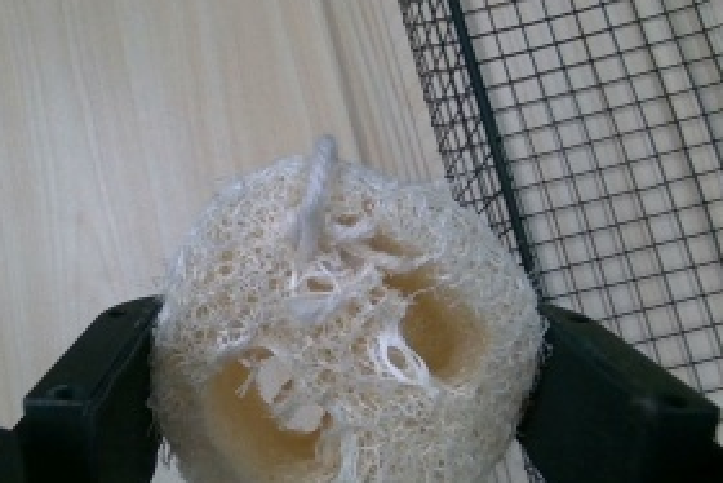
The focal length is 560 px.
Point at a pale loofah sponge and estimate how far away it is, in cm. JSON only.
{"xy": [349, 331], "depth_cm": 7.1}
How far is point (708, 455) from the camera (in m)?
0.063
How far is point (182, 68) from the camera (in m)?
0.281
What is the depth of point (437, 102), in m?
0.266
